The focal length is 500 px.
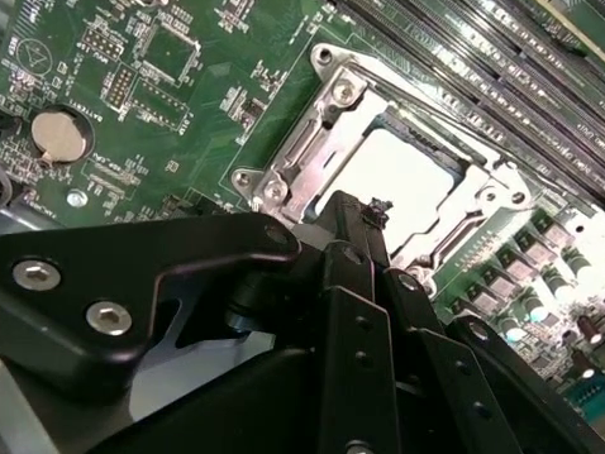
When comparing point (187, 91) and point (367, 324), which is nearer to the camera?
point (367, 324)

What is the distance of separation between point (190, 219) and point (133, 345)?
0.04m

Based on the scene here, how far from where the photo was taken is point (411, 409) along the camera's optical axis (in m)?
0.09

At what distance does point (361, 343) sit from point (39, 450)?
0.164 feet

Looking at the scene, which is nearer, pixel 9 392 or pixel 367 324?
pixel 9 392

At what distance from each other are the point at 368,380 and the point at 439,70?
13.1 centimetres

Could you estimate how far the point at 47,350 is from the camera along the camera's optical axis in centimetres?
6.6

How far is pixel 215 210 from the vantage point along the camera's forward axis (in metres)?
0.21

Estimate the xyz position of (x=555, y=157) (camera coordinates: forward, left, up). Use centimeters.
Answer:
(18.8, -9.6, 2.6)

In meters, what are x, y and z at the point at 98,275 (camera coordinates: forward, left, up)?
(0.077, 0.031, -0.007)

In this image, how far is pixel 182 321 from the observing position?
0.318 feet

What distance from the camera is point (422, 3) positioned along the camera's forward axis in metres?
0.16

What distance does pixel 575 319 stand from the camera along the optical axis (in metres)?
0.23

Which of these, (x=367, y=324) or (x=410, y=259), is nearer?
(x=367, y=324)

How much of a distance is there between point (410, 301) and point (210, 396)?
2.38 inches

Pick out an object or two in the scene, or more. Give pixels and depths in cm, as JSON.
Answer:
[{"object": "cpu", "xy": [406, 178], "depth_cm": 18.8}]

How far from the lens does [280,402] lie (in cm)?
7.5

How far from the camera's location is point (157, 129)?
0.19 m
